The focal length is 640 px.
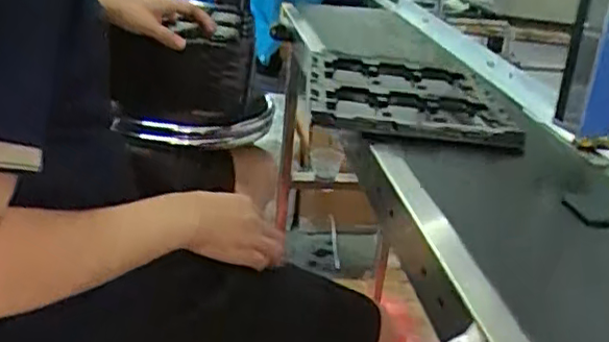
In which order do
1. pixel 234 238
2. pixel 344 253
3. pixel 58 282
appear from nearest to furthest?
pixel 58 282
pixel 234 238
pixel 344 253

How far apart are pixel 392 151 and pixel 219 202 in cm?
19.3

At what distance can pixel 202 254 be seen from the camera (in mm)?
677

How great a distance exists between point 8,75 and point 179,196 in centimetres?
26.2

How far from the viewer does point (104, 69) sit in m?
0.589

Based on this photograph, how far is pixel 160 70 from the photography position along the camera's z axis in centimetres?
91.7

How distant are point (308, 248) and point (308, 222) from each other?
0.091 meters

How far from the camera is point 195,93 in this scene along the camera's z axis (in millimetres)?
941

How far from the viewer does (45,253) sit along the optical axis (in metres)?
0.501

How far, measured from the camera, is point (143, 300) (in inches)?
24.40

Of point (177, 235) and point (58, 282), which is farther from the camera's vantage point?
point (177, 235)

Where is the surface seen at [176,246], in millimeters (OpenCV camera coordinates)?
(-132, 78, 660)

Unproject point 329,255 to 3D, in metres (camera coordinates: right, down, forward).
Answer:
(0.081, 0.282, 2.116)

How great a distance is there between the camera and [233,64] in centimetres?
91.2

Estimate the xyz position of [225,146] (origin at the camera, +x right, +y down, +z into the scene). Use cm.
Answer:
(-12.0, -3.7, 97.5)

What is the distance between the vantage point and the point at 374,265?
2036mm

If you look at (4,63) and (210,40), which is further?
(210,40)

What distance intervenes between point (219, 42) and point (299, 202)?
4.337 feet

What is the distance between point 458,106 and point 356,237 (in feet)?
4.316

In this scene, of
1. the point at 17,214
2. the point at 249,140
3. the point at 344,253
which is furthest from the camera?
the point at 344,253

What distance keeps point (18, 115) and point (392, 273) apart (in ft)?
5.122

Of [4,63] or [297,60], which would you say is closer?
[4,63]

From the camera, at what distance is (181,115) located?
3.075 ft
